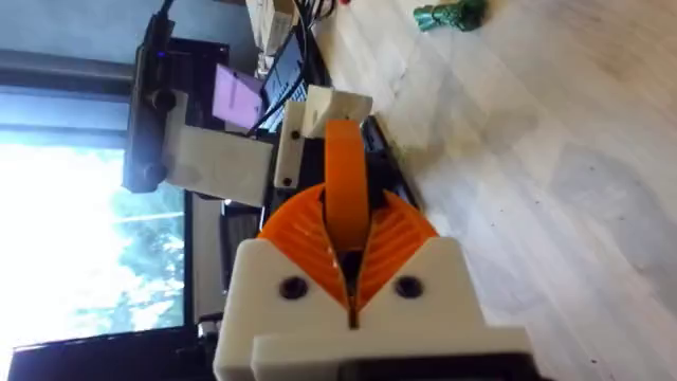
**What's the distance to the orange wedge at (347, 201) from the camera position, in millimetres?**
The orange wedge at (347, 201) sits about 176mm away.

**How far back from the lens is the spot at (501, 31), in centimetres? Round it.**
It's about 35cm away.

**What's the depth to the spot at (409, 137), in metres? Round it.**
The spot at (409, 137) sits about 0.49m away.

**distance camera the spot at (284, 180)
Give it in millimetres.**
It's 318mm away.

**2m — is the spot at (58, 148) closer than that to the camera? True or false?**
false

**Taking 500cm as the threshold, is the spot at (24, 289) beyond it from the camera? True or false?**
false

